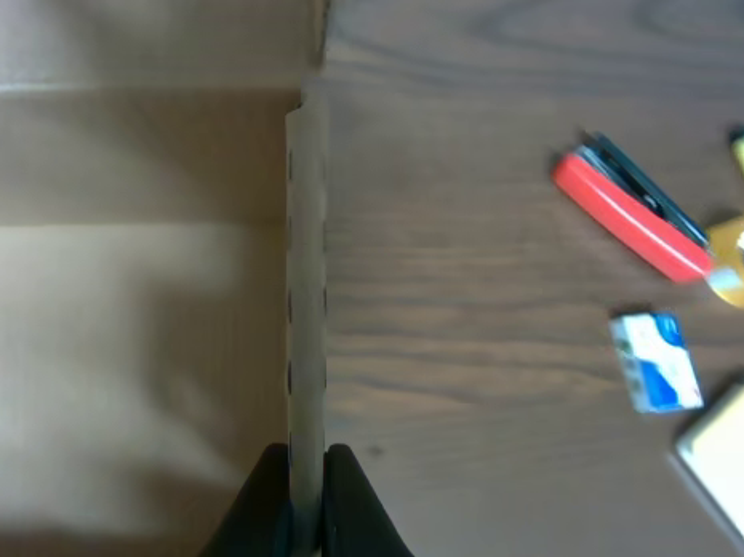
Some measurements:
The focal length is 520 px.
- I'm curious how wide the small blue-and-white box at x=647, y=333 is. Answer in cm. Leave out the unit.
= 3.4
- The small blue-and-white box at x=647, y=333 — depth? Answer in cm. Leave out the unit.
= 28.9
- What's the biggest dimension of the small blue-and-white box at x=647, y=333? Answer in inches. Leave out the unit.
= 2.1
